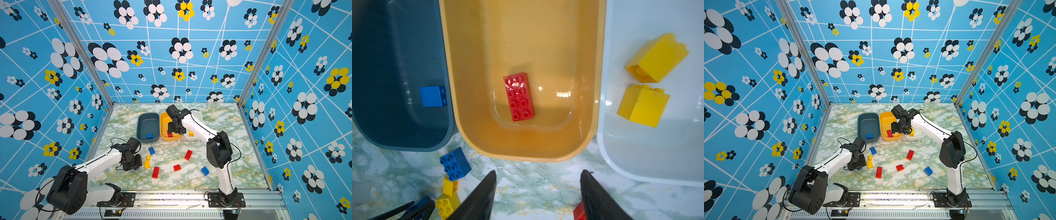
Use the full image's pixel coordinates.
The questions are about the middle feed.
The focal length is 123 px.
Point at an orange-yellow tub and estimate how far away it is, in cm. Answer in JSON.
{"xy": [523, 152], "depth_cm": 15.4}
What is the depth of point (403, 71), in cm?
21.9
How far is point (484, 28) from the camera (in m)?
0.19
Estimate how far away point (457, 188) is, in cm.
24.7
